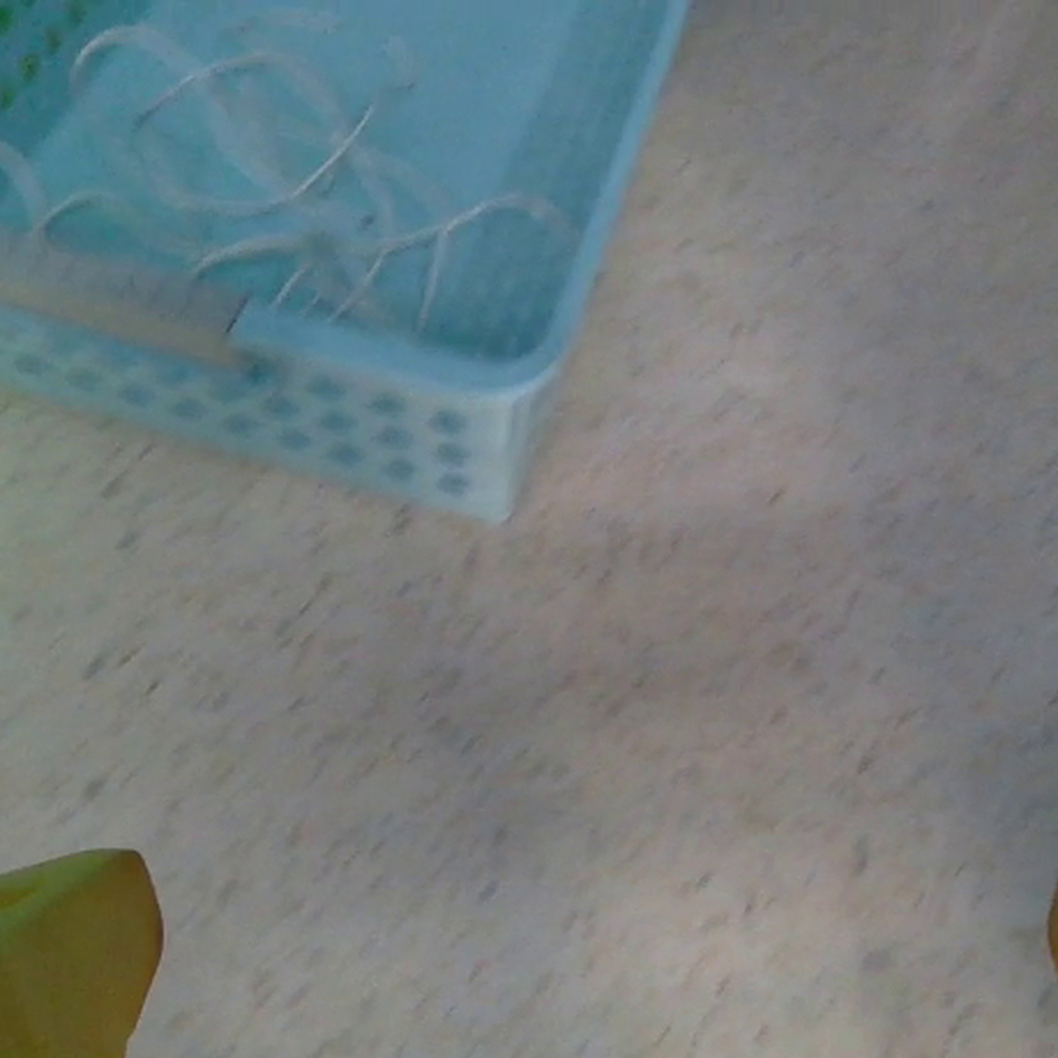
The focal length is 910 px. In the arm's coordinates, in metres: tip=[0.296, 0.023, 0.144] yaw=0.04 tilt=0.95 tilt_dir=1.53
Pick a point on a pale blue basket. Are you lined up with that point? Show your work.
Pale blue basket: at (390, 427)
Spot straight below the gripper: (538, 976)
Offset right in the image ≈ -0.040 m
Offset up in the image ≈ 0.118 m
Image right, in the arm's axes = (cos(yaw), sin(yaw)) = (cos(0.04), sin(0.04)) = (0.999, 0.040)
Image up, in the arm's axes = (-sin(yaw), cos(yaw)) = (-0.040, 0.999)
Move = offset right · image right + offset up · image up = -0.040 · (0.999, 0.040) + 0.118 · (-0.040, 0.999) = (-0.045, 0.116) m
Goal = tip + move = (0.296, 0.023) + (-0.045, 0.116) = (0.251, 0.139) m
Distance to move = √((-0.045)² + 0.116²) = 0.124 m
Lined up (within 0.02 m)? 0.124 ≥ 0.02, so no
